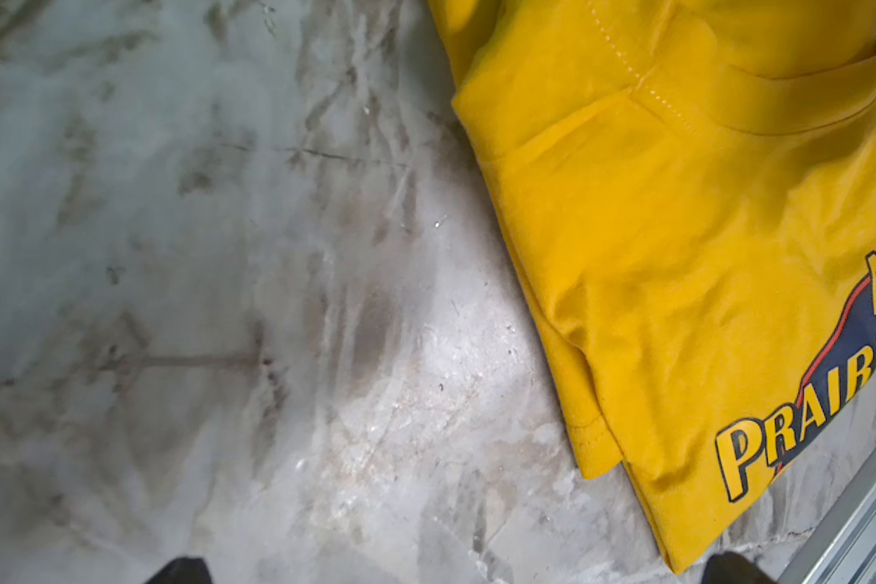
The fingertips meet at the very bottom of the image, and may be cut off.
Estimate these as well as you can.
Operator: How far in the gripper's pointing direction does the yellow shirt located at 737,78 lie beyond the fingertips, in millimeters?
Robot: 110 millimeters
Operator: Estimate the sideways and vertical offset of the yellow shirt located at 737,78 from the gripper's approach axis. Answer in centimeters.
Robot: Right: 8.9 centimeters, up: 7.4 centimeters
